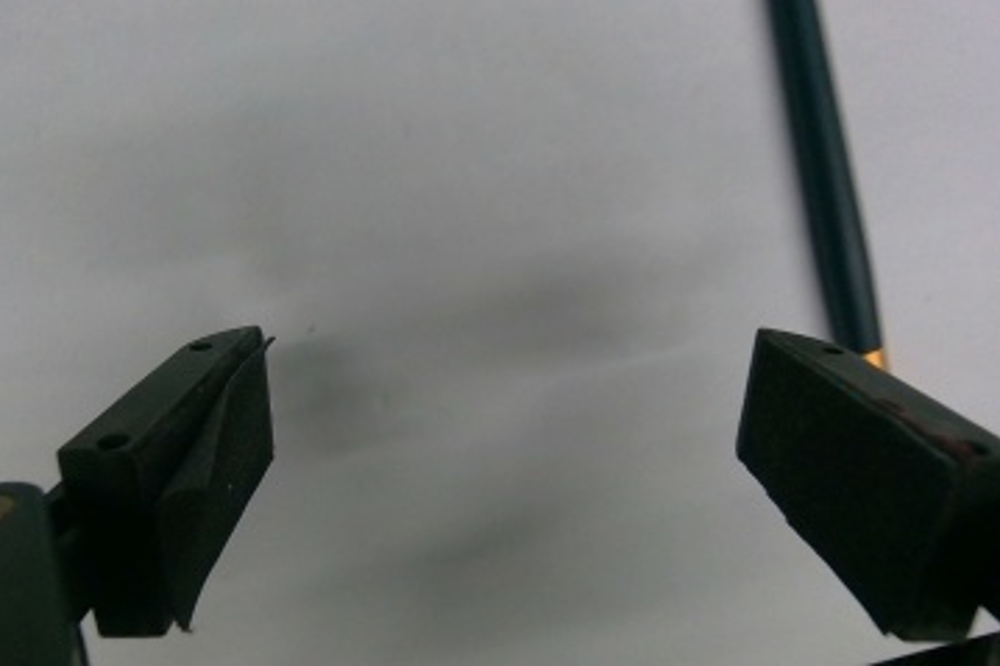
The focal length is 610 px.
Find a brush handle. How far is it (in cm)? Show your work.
Pixel: (825, 176)
Edge pixels: (801, 187), (851, 177)
Apparent span = sqrt((851 - 801)^2 + (187 - 177)^2) = 51 px
Real span: about 1.0 cm
Distance from the camera = focal length * real span / apparent span = 610 * 1.0 / 51 = 12.0 cm
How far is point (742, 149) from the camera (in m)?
0.115
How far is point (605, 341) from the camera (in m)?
0.123
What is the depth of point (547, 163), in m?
0.111
